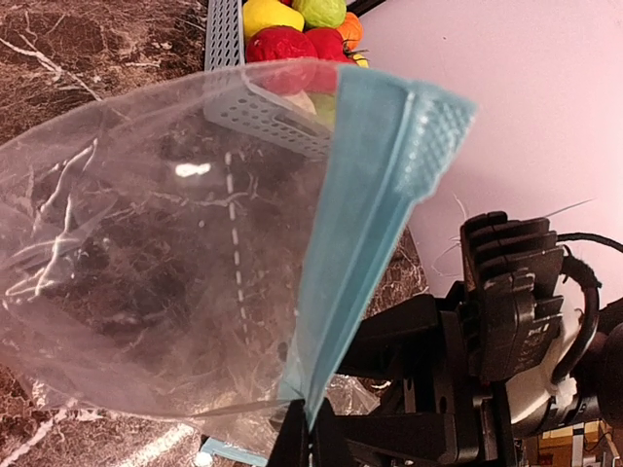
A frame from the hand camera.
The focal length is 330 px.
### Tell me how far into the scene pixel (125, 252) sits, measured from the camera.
approximately 9.5 in

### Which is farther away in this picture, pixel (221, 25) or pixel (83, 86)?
pixel (221, 25)

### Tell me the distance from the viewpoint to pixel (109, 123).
approximately 9.8 in

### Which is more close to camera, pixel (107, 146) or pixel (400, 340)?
pixel (400, 340)

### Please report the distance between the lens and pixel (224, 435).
approximately 10.0 in

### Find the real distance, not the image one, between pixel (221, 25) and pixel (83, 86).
approximately 7.2 in

